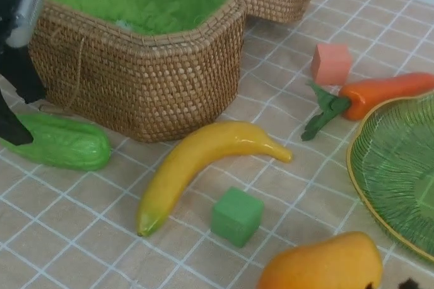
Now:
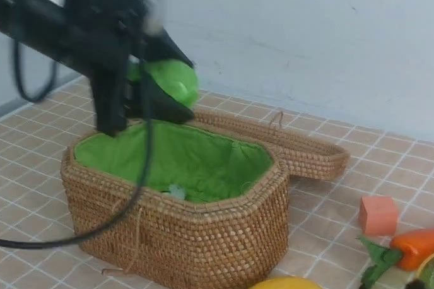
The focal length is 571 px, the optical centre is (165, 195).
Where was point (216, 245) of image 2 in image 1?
[163, 83]
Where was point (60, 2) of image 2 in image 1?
moved
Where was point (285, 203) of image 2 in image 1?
[239, 43]
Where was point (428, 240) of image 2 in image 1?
[376, 90]
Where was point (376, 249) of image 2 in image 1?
[325, 97]
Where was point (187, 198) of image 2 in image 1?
[135, 31]
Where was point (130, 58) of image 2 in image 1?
out of view
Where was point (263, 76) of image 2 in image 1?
out of view
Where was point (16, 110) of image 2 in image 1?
out of view
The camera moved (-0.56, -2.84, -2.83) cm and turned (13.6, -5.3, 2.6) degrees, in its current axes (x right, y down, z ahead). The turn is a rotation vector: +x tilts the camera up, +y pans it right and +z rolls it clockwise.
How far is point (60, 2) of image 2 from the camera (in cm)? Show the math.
In image 1: it moved, so can't triangulate
Depth by eye ≈ 43.4 cm
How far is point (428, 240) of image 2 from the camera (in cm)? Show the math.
In image 1: (376, 90)
Lens distortion: small
Corrected for the turn = (376, 90) rotated by (-13.6, 5.3, -2.6) degrees = (432, 215)
Shift in y = 215 - 240 = -25 px
Pixels from centre = 215 - 195 = 20 px
Depth = (focal length · move down - pixels from centre · move ahead) / shift = (571 · (-2.84) - 20 · (-2.83)) / (-25) = (-1621.64 - (-56.6)) / (-25) = -1565.04 / (-25) = 62.6 cm
